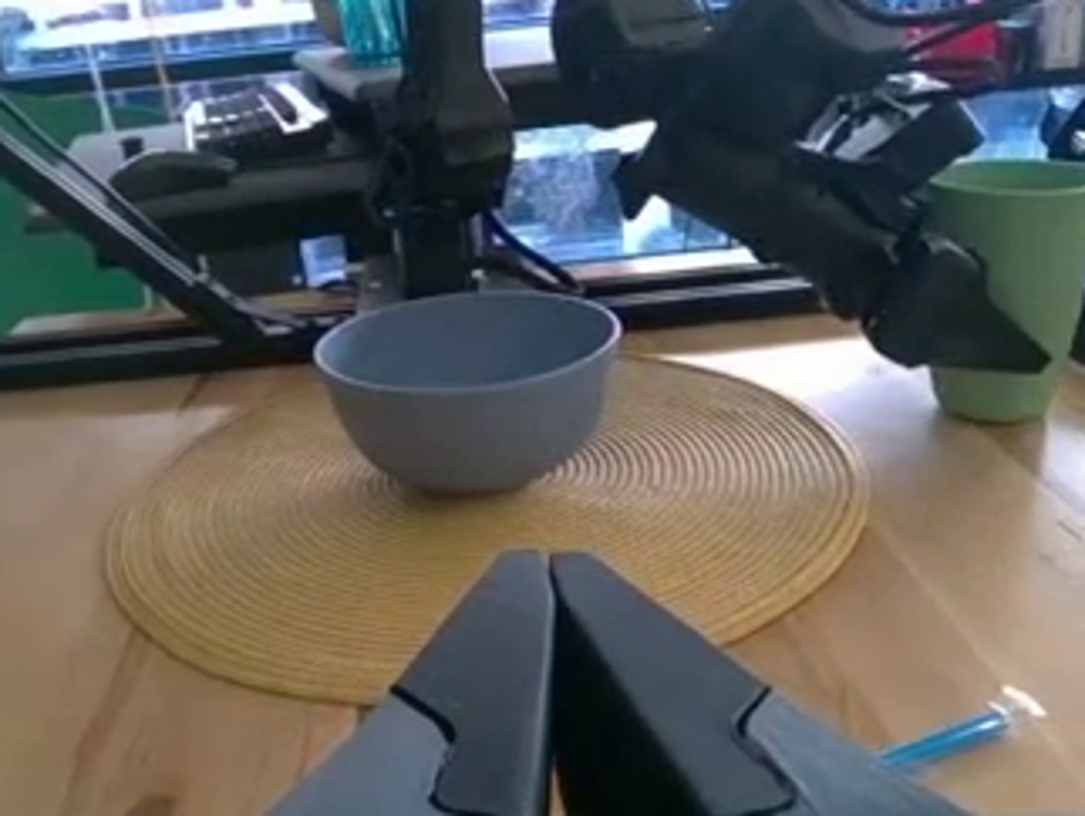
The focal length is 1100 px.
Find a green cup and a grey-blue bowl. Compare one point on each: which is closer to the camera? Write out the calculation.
Green cup: pixel (1015, 207), depth ~ 50.0 cm
Grey-blue bowl: pixel (527, 342), depth ~ 57.7 cm
Depths: 50.0 < 57.7
Closer: green cup
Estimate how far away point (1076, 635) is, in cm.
39.1
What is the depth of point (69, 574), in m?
0.497
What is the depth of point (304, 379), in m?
0.710
